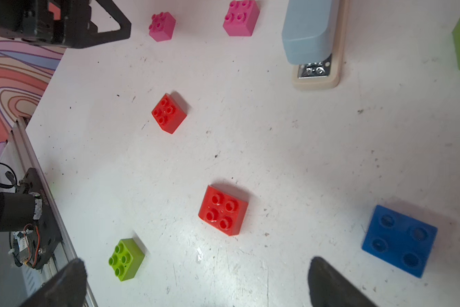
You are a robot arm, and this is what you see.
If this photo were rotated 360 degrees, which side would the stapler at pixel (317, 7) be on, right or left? right
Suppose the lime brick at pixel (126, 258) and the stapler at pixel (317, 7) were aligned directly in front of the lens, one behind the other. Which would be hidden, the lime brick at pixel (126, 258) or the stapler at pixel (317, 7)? the lime brick
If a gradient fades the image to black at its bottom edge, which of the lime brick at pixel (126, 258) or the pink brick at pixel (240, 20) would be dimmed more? the lime brick
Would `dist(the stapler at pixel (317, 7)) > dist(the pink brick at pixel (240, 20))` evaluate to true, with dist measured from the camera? no
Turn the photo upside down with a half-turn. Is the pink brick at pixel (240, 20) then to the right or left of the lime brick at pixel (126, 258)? left
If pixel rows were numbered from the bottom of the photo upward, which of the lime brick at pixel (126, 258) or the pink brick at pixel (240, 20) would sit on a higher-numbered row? the pink brick
